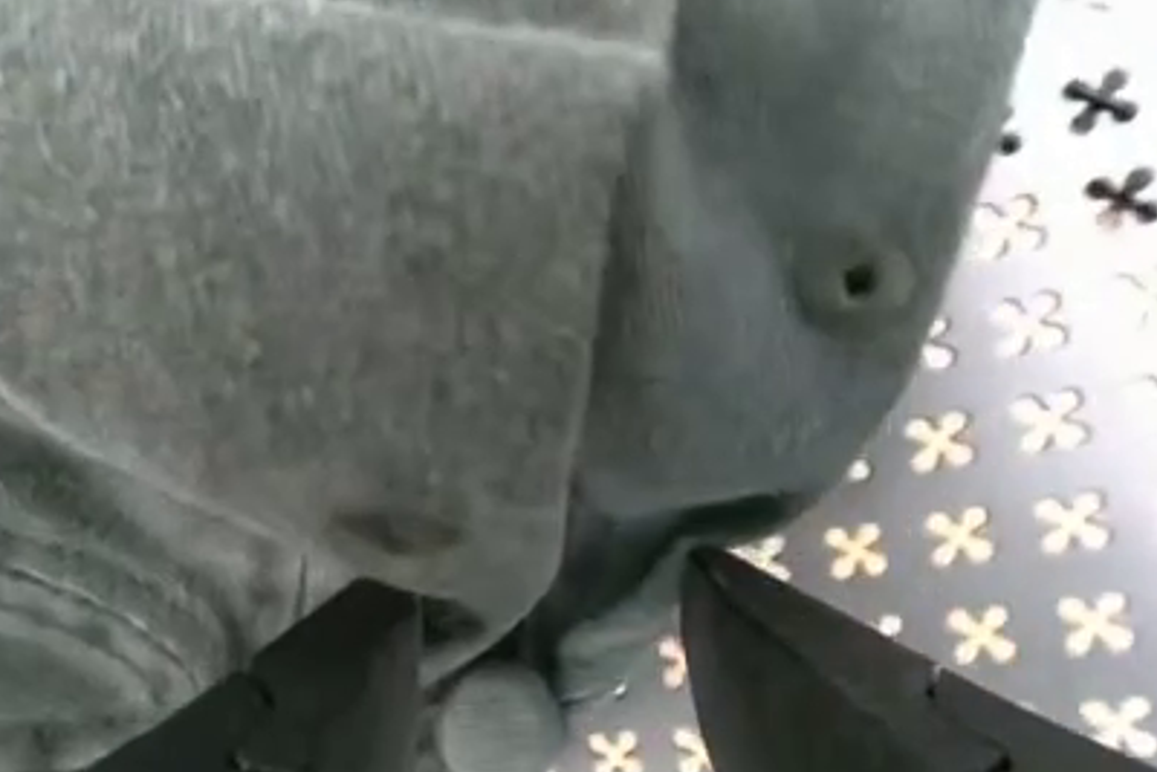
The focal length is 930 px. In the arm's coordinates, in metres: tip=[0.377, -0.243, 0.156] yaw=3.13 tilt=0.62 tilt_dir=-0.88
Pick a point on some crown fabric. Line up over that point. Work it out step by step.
Crown fabric: pixel (614, 527)
Going straight down, the gripper lands at: (546, 588)
Gap right in the picture ≈ 0.012 m
Gap up in the picture ≈ 0.007 m
Picture right, in the arm's axes = (cos(yaw), sin(yaw)) = (cos(3.13), sin(3.13)) = (-1.000, 0.012)
Picture up, in the arm's axes = (-sin(yaw), cos(yaw)) = (-0.012, -1.000)
Move = gap right * picture right + gap up * picture up = 0.012 * (-1.000, 0.012) + 0.007 * (-0.012, -1.000) = (-0.012, -0.007) m
Target = tip + move = (0.377, -0.243) + (-0.012, -0.007) = (0.365, -0.250) m
Distance to move = sqrt((-0.012)^2 + (-0.007)^2) = 0.014 m
Lined up before moving (within 0.02 m)? 0.014 < 0.02, so yes
